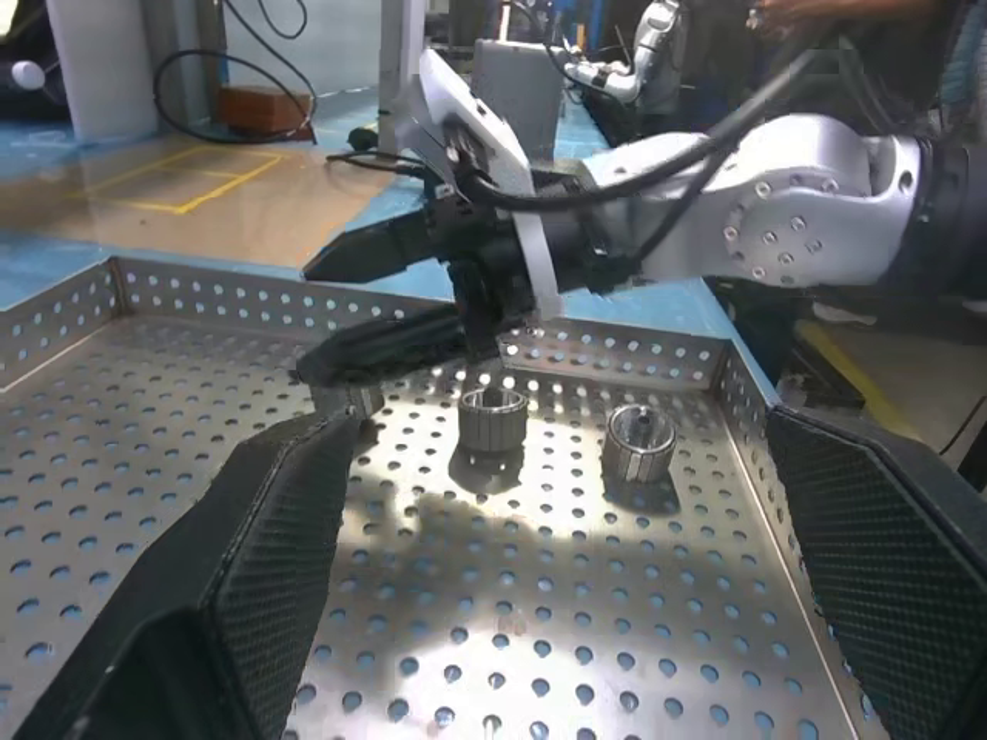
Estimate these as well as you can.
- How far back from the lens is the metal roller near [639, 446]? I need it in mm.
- I'd say 303 mm.
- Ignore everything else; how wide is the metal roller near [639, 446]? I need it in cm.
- Around 3.2 cm across.
